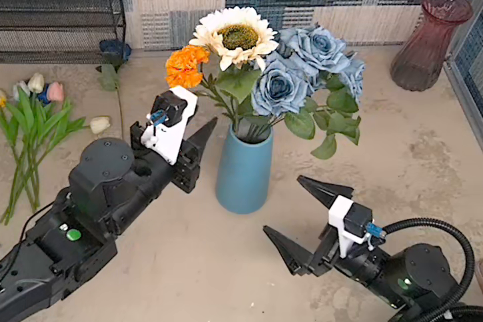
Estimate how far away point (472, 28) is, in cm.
120.8
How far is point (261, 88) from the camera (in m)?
0.686
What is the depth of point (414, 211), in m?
0.975
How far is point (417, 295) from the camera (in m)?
0.634
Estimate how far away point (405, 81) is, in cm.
114.9
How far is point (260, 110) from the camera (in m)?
0.692
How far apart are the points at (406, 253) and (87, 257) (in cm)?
38.7
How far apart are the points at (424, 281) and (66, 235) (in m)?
0.427
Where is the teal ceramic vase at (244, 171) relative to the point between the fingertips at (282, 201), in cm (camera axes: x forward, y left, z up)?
9.9, 4.5, 3.1
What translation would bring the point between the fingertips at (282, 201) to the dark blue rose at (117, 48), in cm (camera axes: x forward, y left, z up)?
43.0, 30.6, 27.1
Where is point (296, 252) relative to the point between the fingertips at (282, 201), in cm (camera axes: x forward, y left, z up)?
-6.1, -0.8, -5.7
